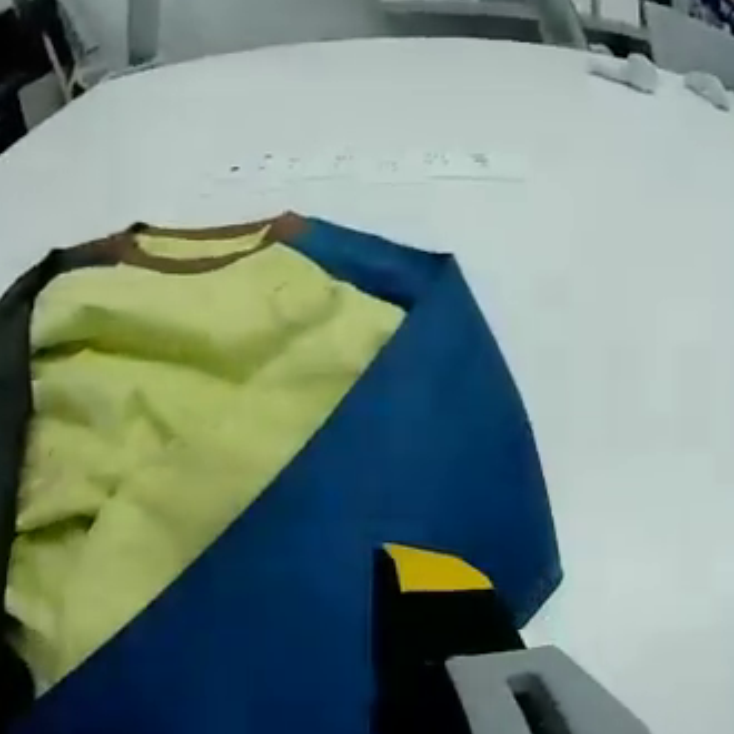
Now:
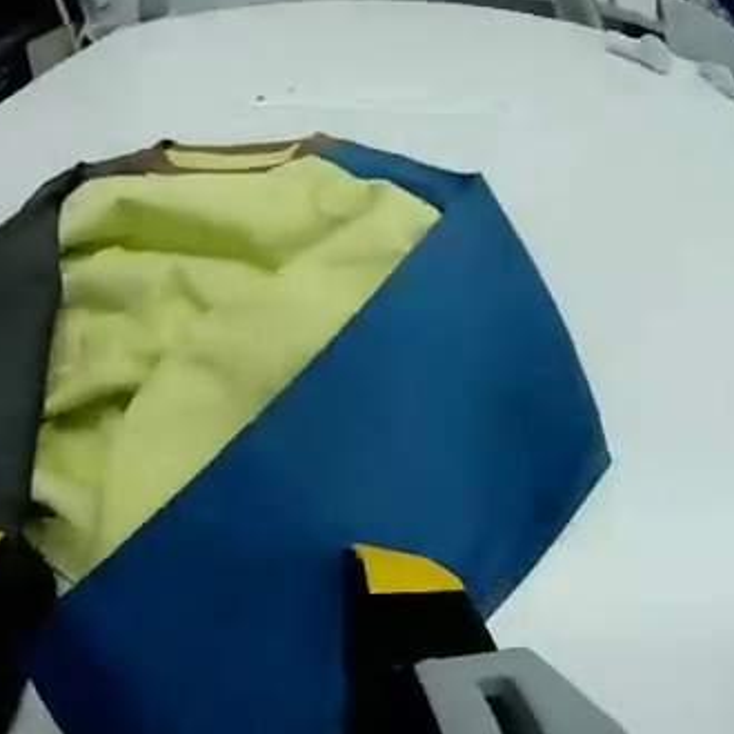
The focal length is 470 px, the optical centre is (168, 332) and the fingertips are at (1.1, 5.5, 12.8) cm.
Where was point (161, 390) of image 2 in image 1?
[120, 515]
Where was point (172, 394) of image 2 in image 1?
[130, 521]
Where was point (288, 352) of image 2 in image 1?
[243, 478]
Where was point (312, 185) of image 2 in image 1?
[272, 289]
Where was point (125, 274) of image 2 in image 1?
[92, 386]
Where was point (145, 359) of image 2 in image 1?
[107, 481]
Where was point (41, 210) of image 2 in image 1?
[12, 310]
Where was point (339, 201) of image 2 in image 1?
[300, 306]
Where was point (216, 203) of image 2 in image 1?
[179, 310]
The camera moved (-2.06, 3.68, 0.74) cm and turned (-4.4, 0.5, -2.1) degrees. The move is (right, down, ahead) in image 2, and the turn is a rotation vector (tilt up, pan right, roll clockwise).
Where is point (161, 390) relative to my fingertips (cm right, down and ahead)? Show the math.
Match in image 1: (120, 515)
Lens distortion: too large to triangulate
Estimated depth ~ 14.9 cm
Right of the camera = (x - centre x) * depth / focal length = (161 - 168) * 14.9 / 470 = -0.2 cm
Down from the camera = (y - centre y) * depth / focal length = (390 - 332) * 14.9 / 470 = 1.8 cm
Offset = (right, down, depth) - fingertips = (-0.2, 1.8, 14.9) - (1.1, 5.5, 12.8) = (-1.3, -3.7, 2.1) cm
Would the fingertips close on that exact spot? no
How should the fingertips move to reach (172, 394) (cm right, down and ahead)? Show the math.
Match in image 1: (130, 521)
Lens distortion: too large to triangulate
Estimated depth ~ 14.6 cm
Right of the camera = (x - centre x) * depth / focal length = (172 - 168) * 14.6 / 470 = 0.1 cm
Down from the camera = (y - centre y) * depth / focal length = (394 - 332) * 14.6 / 470 = 1.9 cm
Offset = (right, down, depth) - fingertips = (0.1, 1.9, 14.6) - (1.1, 5.5, 12.8) = (-1.0, -3.6, 1.8) cm
Would the fingertips close on that exact spot? no
